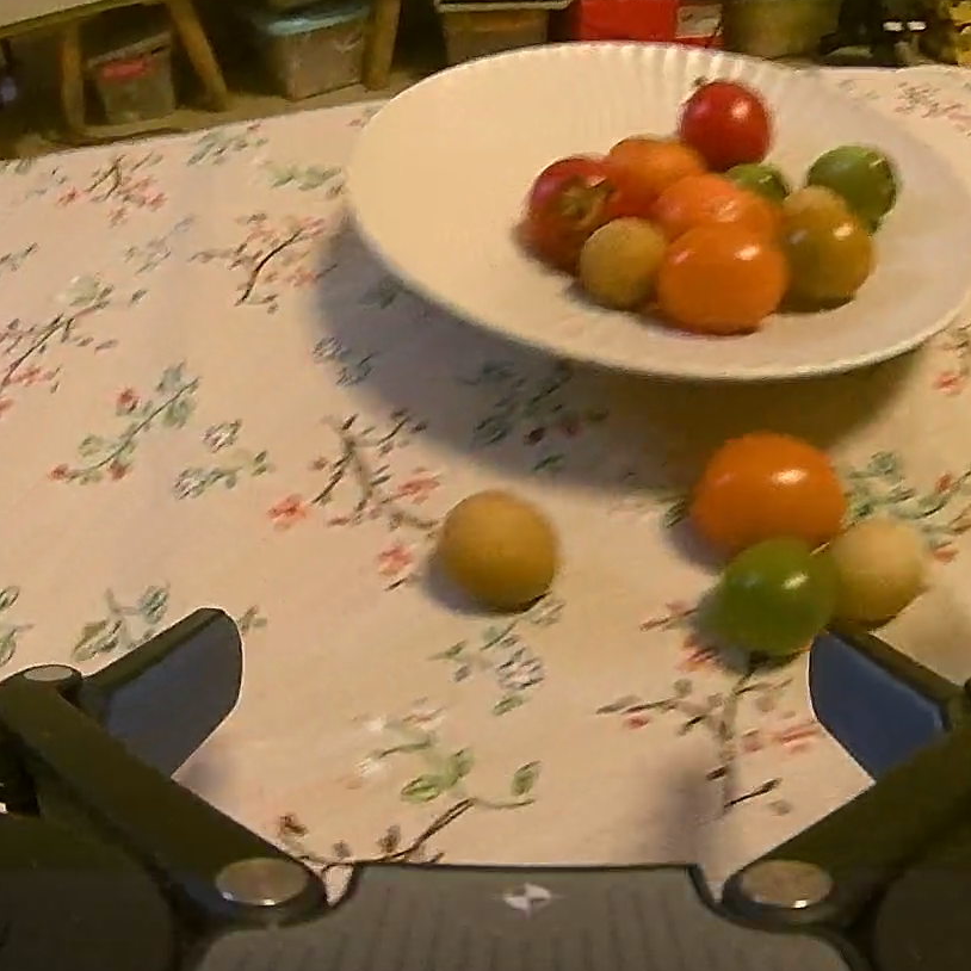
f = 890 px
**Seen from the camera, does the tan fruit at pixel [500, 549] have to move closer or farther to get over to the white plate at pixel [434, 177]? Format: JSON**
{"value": "farther"}

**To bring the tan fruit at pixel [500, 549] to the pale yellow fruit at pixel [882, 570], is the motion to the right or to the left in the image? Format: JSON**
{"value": "right"}

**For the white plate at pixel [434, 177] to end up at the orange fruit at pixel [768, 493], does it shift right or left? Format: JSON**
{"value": "right"}

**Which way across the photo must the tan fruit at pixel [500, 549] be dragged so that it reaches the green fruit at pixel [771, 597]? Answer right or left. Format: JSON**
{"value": "right"}

